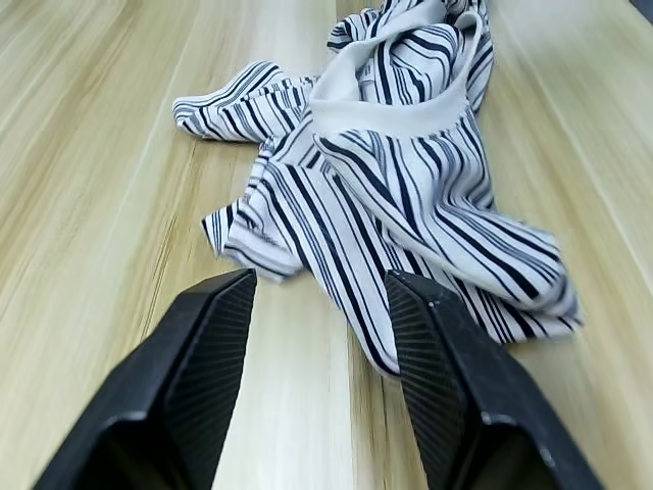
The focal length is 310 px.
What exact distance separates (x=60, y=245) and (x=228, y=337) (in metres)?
0.238

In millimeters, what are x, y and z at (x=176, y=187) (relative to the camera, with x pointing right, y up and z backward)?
(-120, 59, -243)

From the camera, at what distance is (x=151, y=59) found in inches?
13.91

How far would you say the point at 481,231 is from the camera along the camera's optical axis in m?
0.155

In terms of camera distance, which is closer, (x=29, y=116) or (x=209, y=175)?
(x=209, y=175)

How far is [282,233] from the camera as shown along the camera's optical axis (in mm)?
193

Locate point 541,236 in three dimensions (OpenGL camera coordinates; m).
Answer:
(0.106, 0.013, -0.155)

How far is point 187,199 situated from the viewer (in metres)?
0.234

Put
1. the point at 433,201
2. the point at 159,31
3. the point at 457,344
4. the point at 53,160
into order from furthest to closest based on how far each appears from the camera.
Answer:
the point at 159,31, the point at 53,160, the point at 433,201, the point at 457,344

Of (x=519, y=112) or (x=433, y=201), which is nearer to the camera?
(x=433, y=201)

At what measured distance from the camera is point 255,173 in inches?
8.57

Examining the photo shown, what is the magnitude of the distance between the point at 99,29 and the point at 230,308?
1.867 ft

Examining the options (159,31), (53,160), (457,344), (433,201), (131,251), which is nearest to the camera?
(457,344)

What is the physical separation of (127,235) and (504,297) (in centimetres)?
24.6

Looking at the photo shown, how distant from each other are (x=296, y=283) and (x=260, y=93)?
0.586 feet

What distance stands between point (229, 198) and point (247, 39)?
0.226 meters

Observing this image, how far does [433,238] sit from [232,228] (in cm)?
12.3

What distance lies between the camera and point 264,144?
0.238m

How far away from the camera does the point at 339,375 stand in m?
0.156

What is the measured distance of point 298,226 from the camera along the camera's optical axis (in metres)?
0.191

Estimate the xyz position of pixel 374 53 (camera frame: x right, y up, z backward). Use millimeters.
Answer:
(32, 145, -215)

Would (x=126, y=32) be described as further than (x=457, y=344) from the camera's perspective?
Yes

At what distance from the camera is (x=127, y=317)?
0.630 feet
